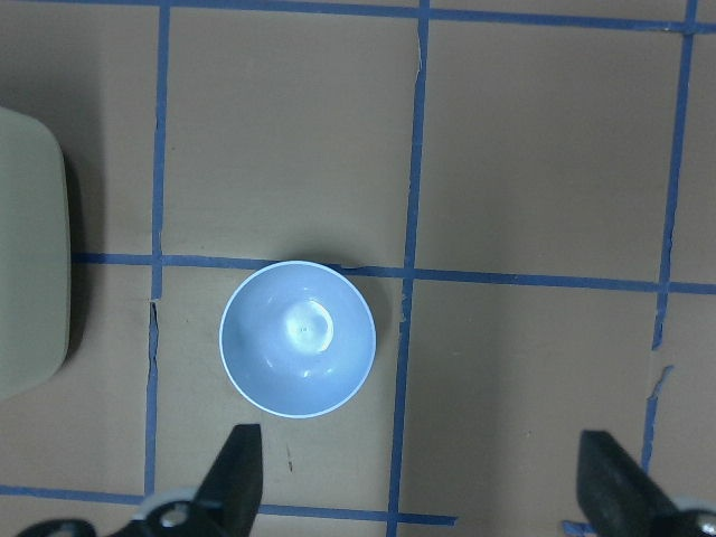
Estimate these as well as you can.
**Along the viewing direction, how far away is the point at (346, 199)? Tell me briefly.**
Approximately 0.497 m.

**How far is the point at (401, 173) from me, looking through this camera? Tell me briefly.**
The camera is 0.493 m from the point at (401, 173).

**Estimate the true distance between the point at (269, 22) and the point at (29, 49). Tell me briefly.**
roughly 0.232 m

**Looking at this photo, what's the depth of the point at (242, 18)? Tell me briefly.**
Close to 0.487 m.

**What is the distance between the camera and the point at (29, 49)? Tell me briefly.**
Close to 0.494 m.

**Measure the point at (346, 199) to the point at (401, 173), straight line. Tell me briefly.**
It's about 0.058 m.

